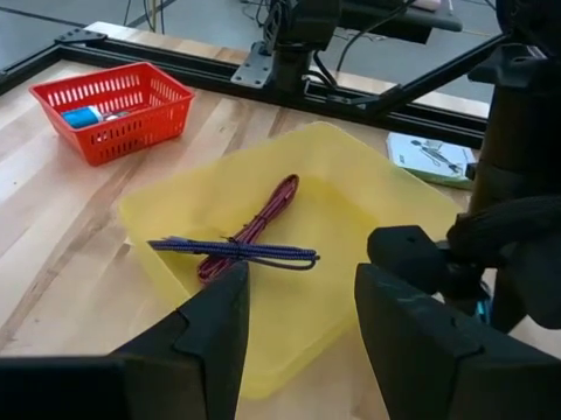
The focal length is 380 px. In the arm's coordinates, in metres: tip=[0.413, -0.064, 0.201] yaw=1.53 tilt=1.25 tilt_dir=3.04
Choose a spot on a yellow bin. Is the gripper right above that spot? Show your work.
Yellow bin: pixel (358, 196)
Spot straight below the gripper: below the picture
Gap right in the picture ≈ 0.121 m
Gap up in the picture ≈ 0.278 m
Picture right, in the arm's axes = (cos(yaw), sin(yaw)) = (cos(1.53), sin(1.53)) = (0.041, 0.999)
Picture up, in the arm's axes = (-sin(yaw), cos(yaw)) = (-0.999, 0.041)
Move = gap right × picture right + gap up × picture up = 0.121 × (0.041, 0.999) + 0.278 × (-0.999, 0.041) = (-0.273, 0.132) m
Goal = tip + move = (0.413, -0.064) + (-0.273, 0.132) = (0.140, 0.068) m
Distance to move = √((-0.273)² + 0.132²) = 0.303 m
Lined up (within 0.02 m)? 0.303 ≥ 0.02, so no
